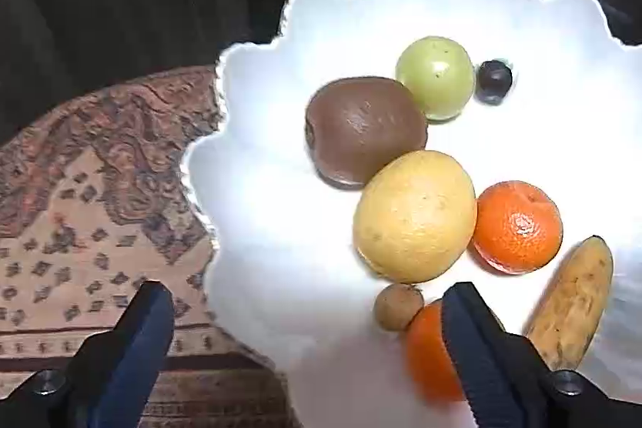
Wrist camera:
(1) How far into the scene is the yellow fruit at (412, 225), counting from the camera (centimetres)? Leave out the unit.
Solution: 19.3
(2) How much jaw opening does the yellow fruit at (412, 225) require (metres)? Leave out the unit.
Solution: 0.060
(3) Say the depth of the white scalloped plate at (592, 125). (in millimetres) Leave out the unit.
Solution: 253
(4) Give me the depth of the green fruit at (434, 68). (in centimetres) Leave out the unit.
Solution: 25.0
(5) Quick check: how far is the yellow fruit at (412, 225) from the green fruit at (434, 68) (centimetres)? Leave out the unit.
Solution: 10.1
